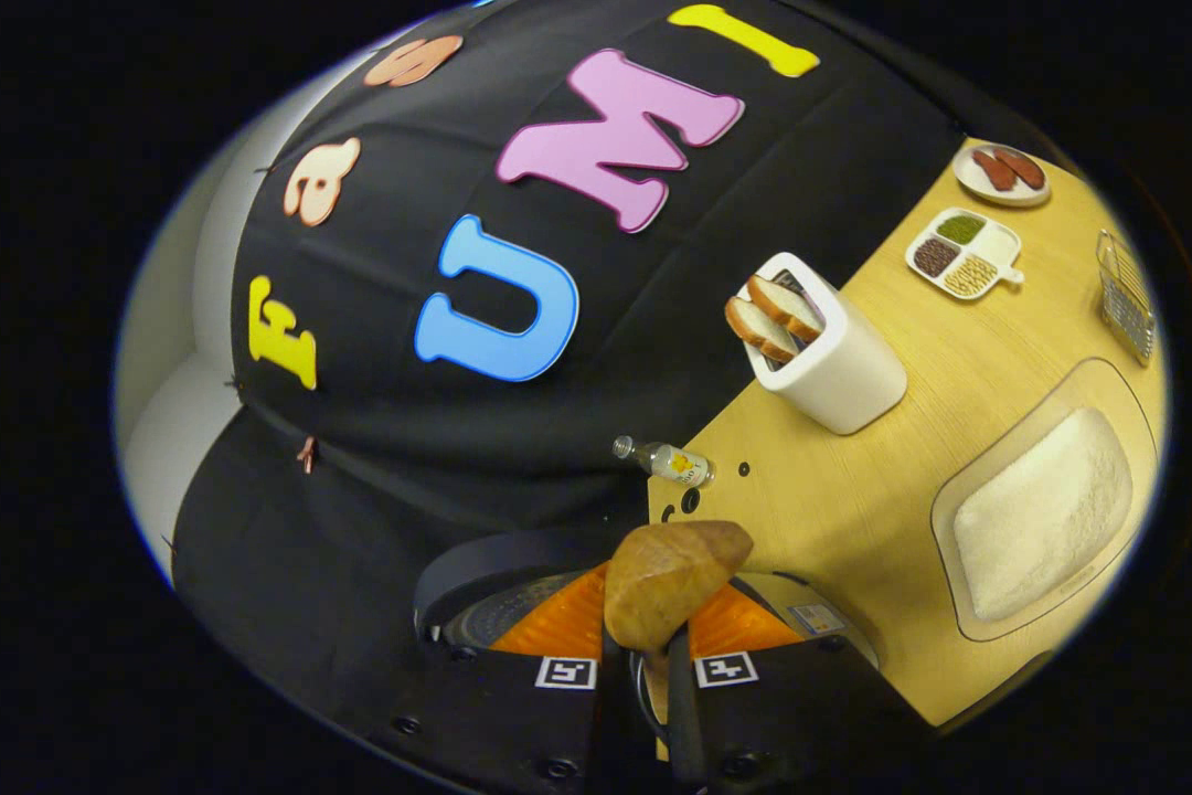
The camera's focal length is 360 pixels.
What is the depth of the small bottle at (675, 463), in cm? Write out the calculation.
Real size: about 18.6 cm
Opposite edges: (612, 444), (712, 475)
Apparent size = sqrt((712 - 612)^2 + (475 - 444)^2) = 105 px
Distance = focal length * real size / apparent size = 360 * 18.6 / 105 = 63.8 cm
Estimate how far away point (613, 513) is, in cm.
94.9
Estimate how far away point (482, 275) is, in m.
0.525
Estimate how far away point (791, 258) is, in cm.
39.6
